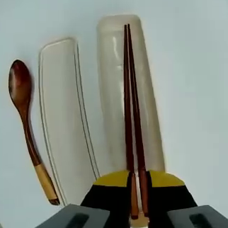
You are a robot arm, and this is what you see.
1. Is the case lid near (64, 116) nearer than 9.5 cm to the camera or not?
No
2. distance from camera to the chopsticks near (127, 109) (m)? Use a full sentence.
The chopsticks near (127, 109) is at a depth of 0.155 m.
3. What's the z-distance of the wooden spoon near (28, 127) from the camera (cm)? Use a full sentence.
Along the camera's viewing axis, the wooden spoon near (28, 127) is 16.4 cm out.
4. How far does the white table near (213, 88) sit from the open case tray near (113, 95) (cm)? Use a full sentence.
Measured in 3D, the distance from the open case tray near (113, 95) to the white table near (213, 88) is 12.8 cm.
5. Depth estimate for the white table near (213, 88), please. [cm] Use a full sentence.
The white table near (213, 88) lies at roughly 16.0 cm from the camera.
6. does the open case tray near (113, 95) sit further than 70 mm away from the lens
Yes
